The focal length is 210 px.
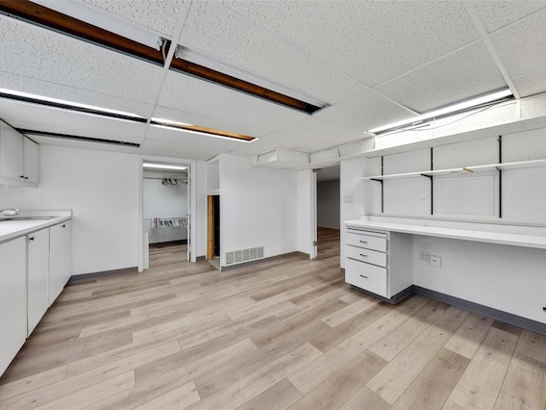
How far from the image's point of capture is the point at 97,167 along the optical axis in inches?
148

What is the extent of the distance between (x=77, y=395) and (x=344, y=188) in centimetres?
383

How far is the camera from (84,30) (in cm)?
123

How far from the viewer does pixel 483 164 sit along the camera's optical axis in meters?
2.26

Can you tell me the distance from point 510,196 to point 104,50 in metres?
3.69

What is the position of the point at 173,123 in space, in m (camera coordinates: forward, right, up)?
(2.68, -1.21, 1.00)

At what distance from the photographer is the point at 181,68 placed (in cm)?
153

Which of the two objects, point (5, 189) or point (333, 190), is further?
point (333, 190)

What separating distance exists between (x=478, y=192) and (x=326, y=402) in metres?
2.66

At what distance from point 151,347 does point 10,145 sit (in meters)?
2.74

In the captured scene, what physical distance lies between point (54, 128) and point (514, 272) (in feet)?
17.8

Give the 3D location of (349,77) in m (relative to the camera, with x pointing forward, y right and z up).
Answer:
(1.56, 0.58, 0.95)

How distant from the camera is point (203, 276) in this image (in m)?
3.71

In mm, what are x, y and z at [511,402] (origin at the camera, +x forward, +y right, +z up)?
(1261, 1513, -1247)

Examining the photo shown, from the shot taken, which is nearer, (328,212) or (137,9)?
(137,9)

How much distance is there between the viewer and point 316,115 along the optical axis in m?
2.26

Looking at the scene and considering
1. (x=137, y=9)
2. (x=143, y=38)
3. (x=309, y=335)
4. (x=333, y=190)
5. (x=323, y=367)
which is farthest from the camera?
(x=333, y=190)

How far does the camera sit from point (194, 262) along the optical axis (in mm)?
4605

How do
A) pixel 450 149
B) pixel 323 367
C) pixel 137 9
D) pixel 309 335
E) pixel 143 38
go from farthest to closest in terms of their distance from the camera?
1. pixel 450 149
2. pixel 309 335
3. pixel 323 367
4. pixel 143 38
5. pixel 137 9

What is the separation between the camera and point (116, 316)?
247 cm

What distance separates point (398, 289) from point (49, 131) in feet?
15.9

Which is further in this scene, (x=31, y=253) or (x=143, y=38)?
(x=31, y=253)

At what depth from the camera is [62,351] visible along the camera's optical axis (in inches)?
74.3
